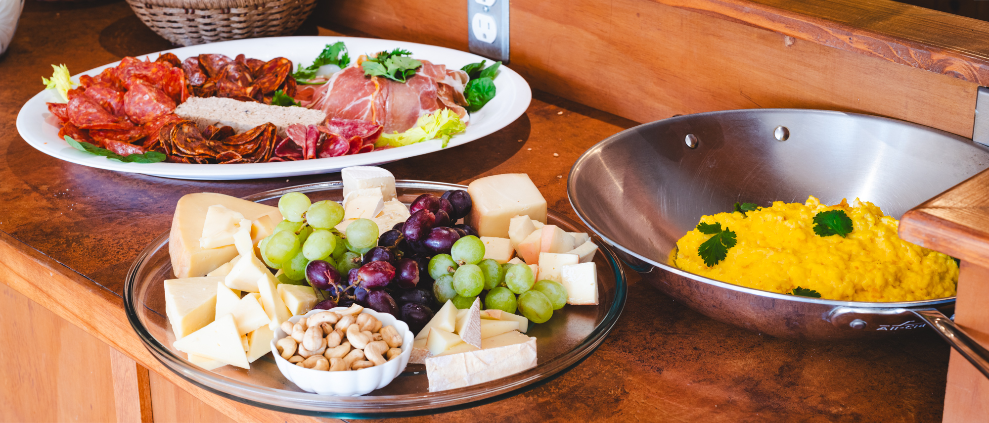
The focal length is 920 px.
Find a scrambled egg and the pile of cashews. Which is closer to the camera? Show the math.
Scrambled egg: pixel (823, 258), depth ≈ 68.3 cm
Pile of cashews: pixel (339, 341), depth ≈ 58.4 cm
Depths: 58.4 < 68.3
Closer: pile of cashews
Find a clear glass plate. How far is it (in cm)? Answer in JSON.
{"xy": [412, 383], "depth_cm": 59.5}
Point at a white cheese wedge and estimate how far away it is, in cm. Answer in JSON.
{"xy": [481, 363], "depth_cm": 59.2}
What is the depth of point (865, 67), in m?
0.86
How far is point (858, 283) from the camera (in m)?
0.67
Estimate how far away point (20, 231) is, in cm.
86.6
